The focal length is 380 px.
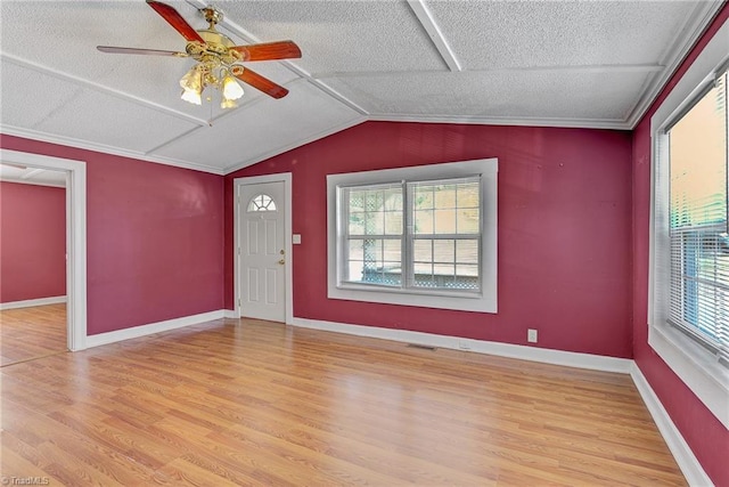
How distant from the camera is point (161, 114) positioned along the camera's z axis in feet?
12.1

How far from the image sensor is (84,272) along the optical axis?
13.5 ft

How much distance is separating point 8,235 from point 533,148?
804 centimetres

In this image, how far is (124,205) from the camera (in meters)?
4.51

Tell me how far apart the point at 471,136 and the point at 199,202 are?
3826mm

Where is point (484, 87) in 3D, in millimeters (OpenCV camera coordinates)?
(967, -1256, 3025)

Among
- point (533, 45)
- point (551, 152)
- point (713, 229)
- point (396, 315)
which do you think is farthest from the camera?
point (396, 315)

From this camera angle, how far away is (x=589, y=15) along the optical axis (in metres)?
1.92

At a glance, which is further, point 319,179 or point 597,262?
point 319,179

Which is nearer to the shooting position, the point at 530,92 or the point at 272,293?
the point at 530,92

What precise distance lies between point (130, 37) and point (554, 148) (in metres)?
3.54

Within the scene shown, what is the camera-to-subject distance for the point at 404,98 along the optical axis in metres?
3.56

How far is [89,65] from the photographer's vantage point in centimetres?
274

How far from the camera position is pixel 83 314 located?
411 centimetres

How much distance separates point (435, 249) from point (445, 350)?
110cm

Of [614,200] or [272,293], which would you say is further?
[272,293]

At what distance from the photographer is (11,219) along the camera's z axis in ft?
20.6

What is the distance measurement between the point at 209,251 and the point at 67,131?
228cm

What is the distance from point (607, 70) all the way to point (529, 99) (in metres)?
0.73

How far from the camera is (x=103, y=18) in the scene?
2256 millimetres

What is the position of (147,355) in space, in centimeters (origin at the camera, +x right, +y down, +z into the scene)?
(-224, 115, 388)

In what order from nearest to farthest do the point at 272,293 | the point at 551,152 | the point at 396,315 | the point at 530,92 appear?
the point at 530,92, the point at 551,152, the point at 396,315, the point at 272,293

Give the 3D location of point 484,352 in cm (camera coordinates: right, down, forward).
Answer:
(124, 113, 388)
